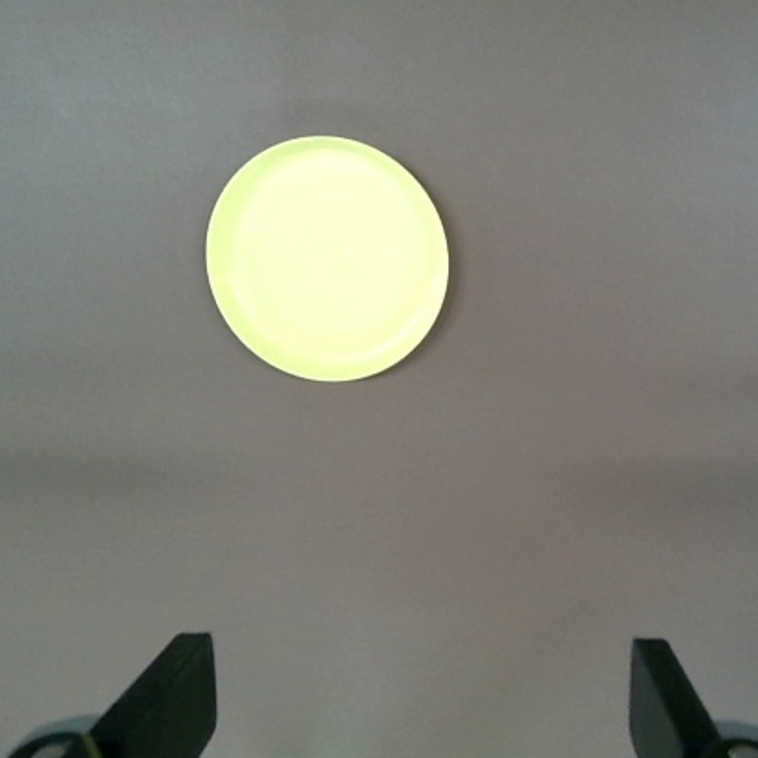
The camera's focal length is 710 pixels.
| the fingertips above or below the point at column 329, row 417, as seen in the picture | Below. |
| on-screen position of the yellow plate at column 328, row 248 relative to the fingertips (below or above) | Above. |
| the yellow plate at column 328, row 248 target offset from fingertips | Left 0.101m / up 0.131m / forward 0.408m. |
